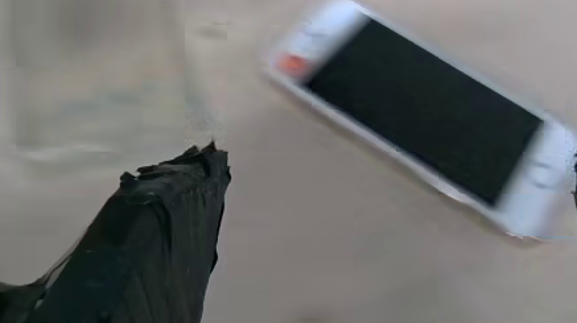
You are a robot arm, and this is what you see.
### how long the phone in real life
119 millimetres, roughly.

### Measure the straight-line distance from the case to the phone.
About 130 millimetres.

